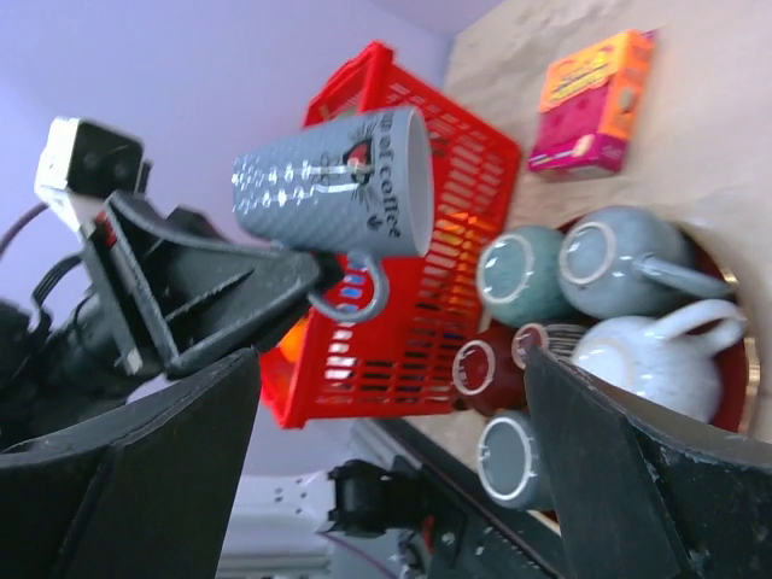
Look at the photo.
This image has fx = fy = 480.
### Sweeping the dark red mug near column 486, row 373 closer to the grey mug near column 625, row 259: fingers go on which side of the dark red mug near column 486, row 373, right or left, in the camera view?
left

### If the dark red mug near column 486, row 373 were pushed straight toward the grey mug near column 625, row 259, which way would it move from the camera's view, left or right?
right

